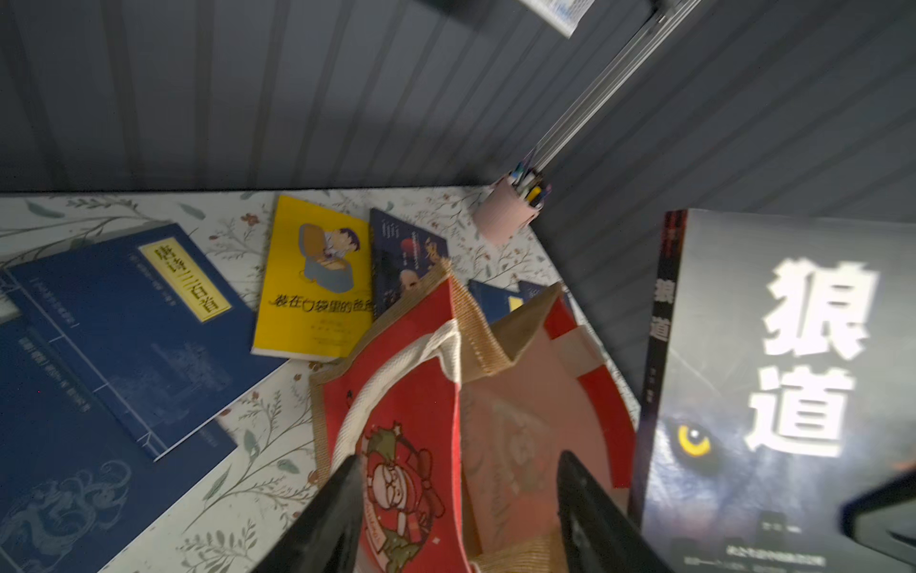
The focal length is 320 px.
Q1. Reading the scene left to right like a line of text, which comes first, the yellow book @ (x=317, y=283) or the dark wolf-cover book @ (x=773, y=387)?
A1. the yellow book

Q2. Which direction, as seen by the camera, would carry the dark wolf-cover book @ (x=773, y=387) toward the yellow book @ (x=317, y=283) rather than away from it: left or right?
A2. left

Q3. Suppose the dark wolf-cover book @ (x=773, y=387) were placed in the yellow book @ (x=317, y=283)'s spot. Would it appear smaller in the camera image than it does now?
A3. yes

